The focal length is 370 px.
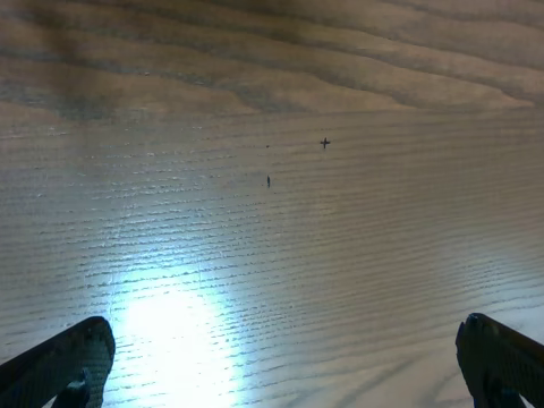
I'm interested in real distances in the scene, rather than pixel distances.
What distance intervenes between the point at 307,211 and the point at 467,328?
0.422ft

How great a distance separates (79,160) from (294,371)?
6.91 inches

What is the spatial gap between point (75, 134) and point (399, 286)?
0.211 metres

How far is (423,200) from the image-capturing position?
23.7 cm

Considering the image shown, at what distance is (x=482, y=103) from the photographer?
234mm

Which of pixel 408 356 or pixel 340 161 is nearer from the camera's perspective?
pixel 340 161

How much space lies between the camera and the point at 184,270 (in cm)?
19.7

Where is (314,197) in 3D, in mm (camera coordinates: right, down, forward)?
(25, -4, 211)

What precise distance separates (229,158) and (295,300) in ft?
0.314

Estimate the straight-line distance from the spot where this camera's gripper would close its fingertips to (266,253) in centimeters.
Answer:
11.5

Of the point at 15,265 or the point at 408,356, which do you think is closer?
the point at 15,265

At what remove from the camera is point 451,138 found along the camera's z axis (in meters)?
0.233

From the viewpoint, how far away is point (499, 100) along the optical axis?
23.8 centimetres

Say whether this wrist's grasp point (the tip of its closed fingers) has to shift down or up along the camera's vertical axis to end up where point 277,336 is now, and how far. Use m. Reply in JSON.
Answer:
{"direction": "down", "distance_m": 0.047}

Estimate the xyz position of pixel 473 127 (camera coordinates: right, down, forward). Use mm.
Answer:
(132, -50, 236)

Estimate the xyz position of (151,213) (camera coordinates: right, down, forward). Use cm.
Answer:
(-6.0, 0.5, 18.4)

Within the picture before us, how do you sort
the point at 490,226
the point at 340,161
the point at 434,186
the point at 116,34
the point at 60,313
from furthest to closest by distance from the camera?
the point at 490,226
the point at 434,186
the point at 340,161
the point at 60,313
the point at 116,34

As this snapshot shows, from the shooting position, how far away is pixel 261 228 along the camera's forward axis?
8.07 inches

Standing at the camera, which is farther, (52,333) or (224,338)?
(224,338)

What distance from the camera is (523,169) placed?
26.0cm

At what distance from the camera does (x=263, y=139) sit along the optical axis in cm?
19.4

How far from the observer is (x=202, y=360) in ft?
0.698

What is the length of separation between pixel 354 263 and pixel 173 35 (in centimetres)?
16.2

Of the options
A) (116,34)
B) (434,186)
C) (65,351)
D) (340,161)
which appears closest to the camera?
(65,351)

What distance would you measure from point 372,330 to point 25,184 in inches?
8.58

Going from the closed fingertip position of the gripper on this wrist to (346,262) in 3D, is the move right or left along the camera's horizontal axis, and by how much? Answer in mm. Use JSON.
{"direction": "right", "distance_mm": 44}

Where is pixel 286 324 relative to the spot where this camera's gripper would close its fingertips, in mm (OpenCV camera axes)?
(6, 40, 130)
